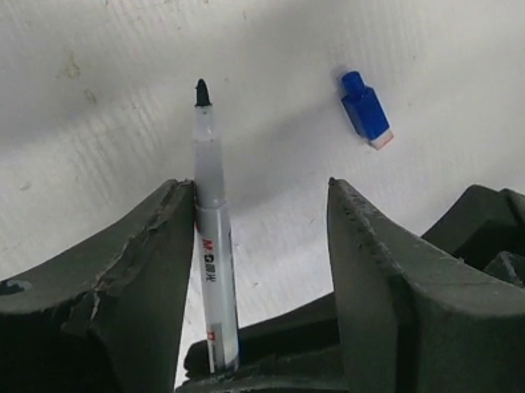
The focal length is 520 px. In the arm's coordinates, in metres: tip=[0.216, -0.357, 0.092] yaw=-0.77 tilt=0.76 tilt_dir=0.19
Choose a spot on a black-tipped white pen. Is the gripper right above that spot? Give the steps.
Black-tipped white pen: pixel (213, 214)
Spot straight below the gripper: (175, 126)
Error right in the picture ≈ -0.014 m (measured parallel to the ground, though from here the point appears right of the landing spot)
Error up in the picture ≈ -0.005 m
Picture right, in the arm's axes = (cos(yaw), sin(yaw)) = (cos(-0.77), sin(-0.77)) = (0.718, -0.696)
Picture up, in the arm's axes = (-sin(yaw), cos(yaw)) = (0.696, 0.718)
Move = error right · picture right + error up · picture up = -0.014 · (0.718, -0.696) + (-0.005) · (0.696, 0.718) = (-0.014, 0.006) m
New position = tip + move = (0.216, -0.357) + (-0.014, 0.006) = (0.202, -0.351) m
Distance to move = √((-0.014)² + 0.006²) = 0.015 m
Lined up (within 0.02 m)? 0.015 < 0.02, so yes
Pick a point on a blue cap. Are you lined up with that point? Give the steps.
Blue cap: pixel (360, 101)
Spot straight below the gripper: (175, 126)
Error right in the picture ≈ 0.084 m
Error up in the picture ≈ 0.004 m
Picture right, in the arm's axes = (cos(yaw), sin(yaw)) = (cos(-0.77), sin(-0.77)) = (0.718, -0.696)
Picture up, in the arm's axes = (-sin(yaw), cos(yaw)) = (0.696, 0.718)
Move = error right · picture right + error up · picture up = 0.084 · (0.718, -0.696) + 0.004 · (0.696, 0.718) = (0.063, -0.056) m
New position = tip + move = (0.216, -0.357) + (0.063, -0.056) = (0.279, -0.413) m
Distance to move = √(0.063² + (-0.056)²) = 0.084 m
Lined up (within 0.02 m)? 0.084 ≥ 0.02, so no
